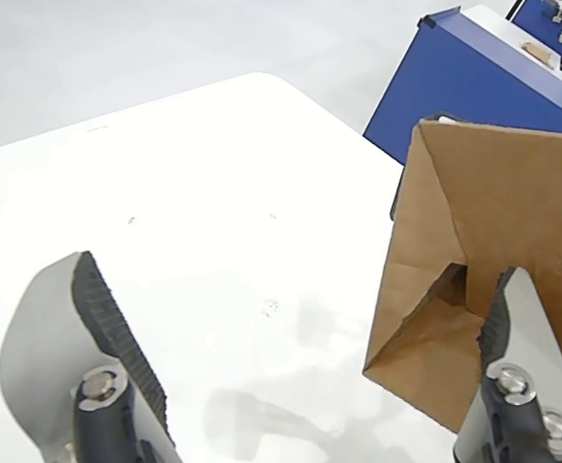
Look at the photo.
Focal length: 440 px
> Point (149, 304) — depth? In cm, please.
39.9 cm
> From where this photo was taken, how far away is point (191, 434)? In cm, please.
33.0 cm
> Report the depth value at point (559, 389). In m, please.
0.078 m
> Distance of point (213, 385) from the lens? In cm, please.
36.3 cm
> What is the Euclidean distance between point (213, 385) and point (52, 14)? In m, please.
2.136 m
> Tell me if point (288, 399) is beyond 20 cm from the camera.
yes
